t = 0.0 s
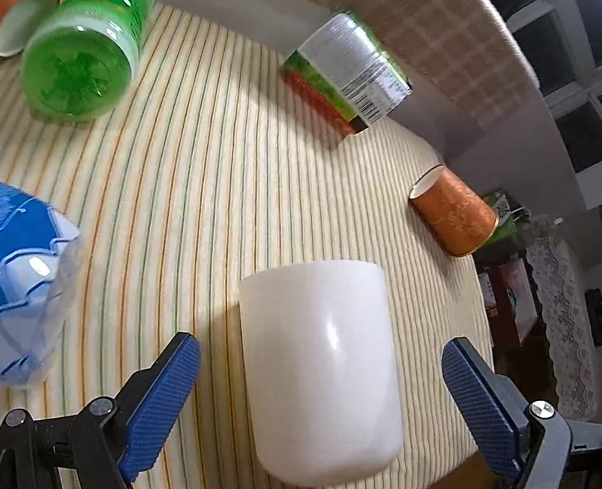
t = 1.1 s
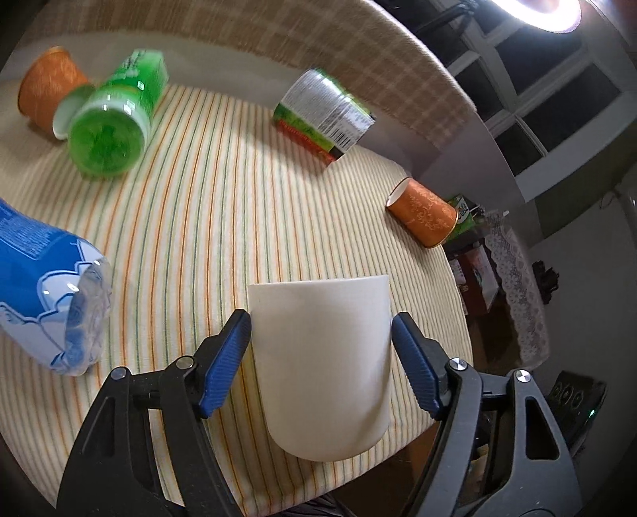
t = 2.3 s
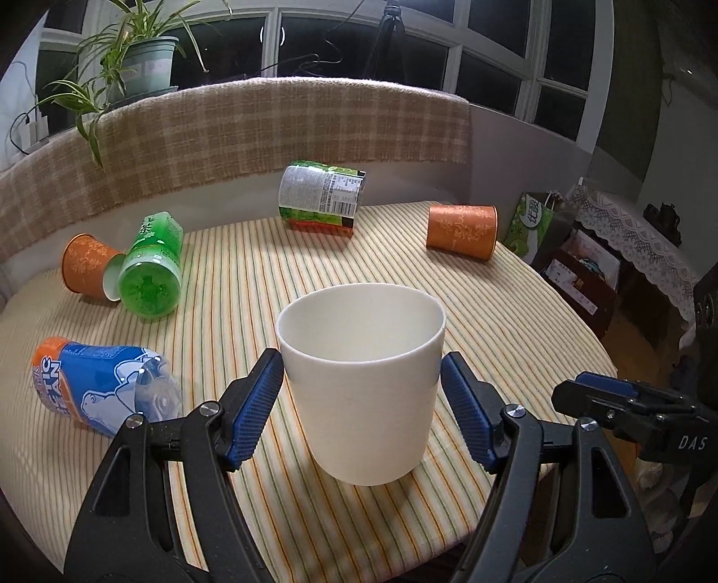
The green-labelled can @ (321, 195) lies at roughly three hundred two millimetres from the camera.
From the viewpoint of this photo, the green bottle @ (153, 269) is one hundred eighty-five millimetres away.
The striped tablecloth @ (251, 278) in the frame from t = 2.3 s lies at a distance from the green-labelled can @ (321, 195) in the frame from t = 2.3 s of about one hundred twenty-one millimetres.
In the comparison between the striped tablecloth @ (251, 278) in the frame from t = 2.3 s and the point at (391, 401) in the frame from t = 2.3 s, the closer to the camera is the point at (391, 401) in the frame from t = 2.3 s.
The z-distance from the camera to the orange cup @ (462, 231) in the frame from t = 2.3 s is three hundred five millimetres.
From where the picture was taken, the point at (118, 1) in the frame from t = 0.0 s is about one hundred twenty millimetres away.
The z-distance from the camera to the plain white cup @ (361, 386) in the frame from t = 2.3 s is ninety-three millimetres.
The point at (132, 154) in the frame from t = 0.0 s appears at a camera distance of one hundred sixty-nine millimetres.
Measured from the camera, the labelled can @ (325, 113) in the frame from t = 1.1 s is two hundred twenty-seven millimetres away.
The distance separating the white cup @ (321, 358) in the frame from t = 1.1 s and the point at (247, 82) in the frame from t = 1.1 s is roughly three hundred thirteen millimetres.
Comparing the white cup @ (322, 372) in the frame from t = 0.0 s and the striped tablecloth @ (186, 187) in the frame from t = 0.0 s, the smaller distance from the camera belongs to the white cup.
